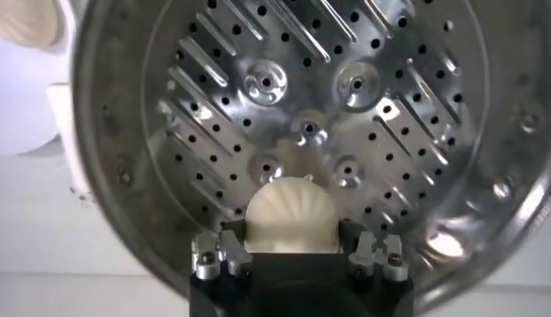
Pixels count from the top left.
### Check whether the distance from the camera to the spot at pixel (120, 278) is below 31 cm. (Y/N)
N

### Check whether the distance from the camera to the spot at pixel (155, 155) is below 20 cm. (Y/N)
N

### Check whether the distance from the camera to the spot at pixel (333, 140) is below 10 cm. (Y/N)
N

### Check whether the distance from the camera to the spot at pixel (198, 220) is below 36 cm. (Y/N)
Y

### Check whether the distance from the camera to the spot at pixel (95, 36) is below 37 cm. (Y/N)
Y

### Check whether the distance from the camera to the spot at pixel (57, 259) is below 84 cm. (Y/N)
Y

